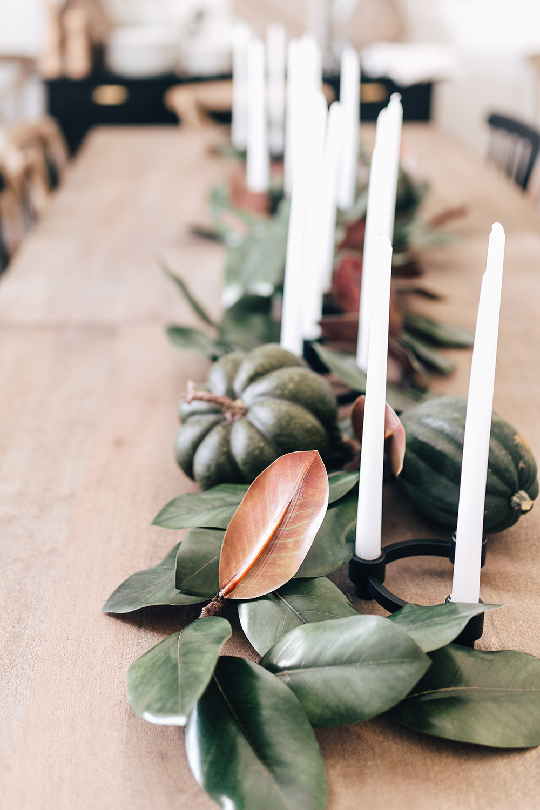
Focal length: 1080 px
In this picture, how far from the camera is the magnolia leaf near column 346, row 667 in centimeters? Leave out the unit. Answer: 62.6
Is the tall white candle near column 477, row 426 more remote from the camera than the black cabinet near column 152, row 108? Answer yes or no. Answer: no
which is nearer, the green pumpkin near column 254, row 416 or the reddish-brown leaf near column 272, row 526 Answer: reddish-brown leaf
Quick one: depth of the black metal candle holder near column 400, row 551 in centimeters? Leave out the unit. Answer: 76.4
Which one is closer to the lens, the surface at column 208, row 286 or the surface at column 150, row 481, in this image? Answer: surface at column 150, row 481
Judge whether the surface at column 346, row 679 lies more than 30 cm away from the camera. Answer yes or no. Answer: yes
